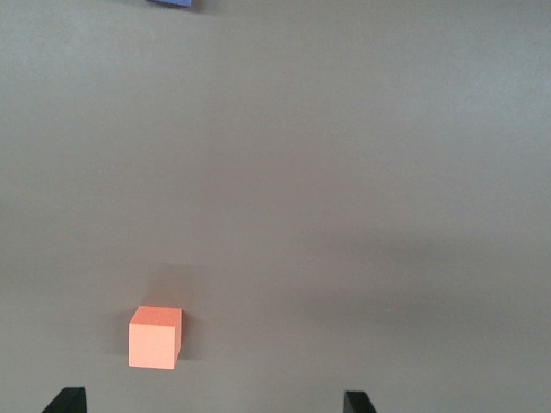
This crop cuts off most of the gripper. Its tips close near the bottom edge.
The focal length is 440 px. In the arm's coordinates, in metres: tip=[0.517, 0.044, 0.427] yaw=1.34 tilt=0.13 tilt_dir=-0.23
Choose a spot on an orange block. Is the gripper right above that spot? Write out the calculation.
Orange block: pixel (156, 327)
Spot straight below the gripper: (236, 205)
Gap right in the picture: about -0.104 m
Gap up in the picture: about -0.151 m
Picture right, in the arm's axes = (cos(yaw), sin(yaw)) = (cos(1.34), sin(1.34)) = (0.229, 0.973)
Picture up, in the arm's axes = (-sin(yaw), cos(yaw)) = (-0.973, 0.229)
Move = gap right * picture right + gap up * picture up = -0.104 * (0.229, 0.973) + (-0.151) * (-0.973, 0.229) = (0.123, -0.136) m
New position = tip + move = (0.517, 0.044) + (0.123, -0.136) = (0.640, -0.092) m
Length of the move = sqrt(0.123^2 + (-0.136)^2) = 0.183 m
Lined up (within 0.02 m)? 0.183 >= 0.02, so no
